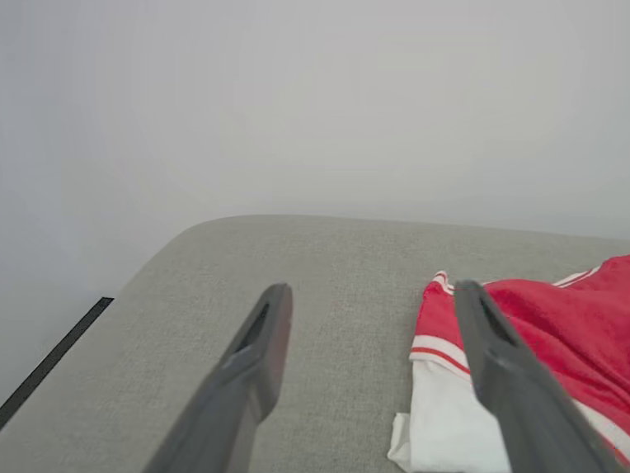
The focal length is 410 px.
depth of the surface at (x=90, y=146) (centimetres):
66.4
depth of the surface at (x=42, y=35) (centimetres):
58.1
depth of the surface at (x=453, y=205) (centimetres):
57.0
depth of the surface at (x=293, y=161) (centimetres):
59.3
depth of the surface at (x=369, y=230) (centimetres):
44.4
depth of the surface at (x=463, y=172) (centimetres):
54.2
